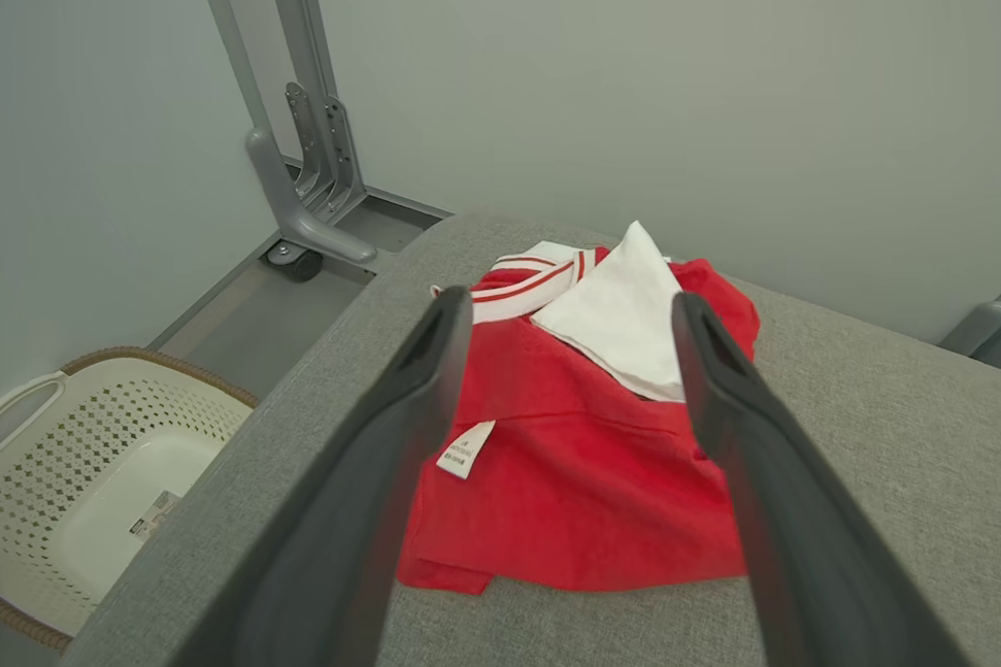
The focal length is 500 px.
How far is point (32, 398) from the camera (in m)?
0.47
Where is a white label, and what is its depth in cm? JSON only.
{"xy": [464, 448], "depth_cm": 26.2}
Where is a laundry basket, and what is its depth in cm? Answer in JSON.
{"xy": [70, 481], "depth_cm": 50.8}
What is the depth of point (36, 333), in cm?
45.8
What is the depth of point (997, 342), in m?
0.62
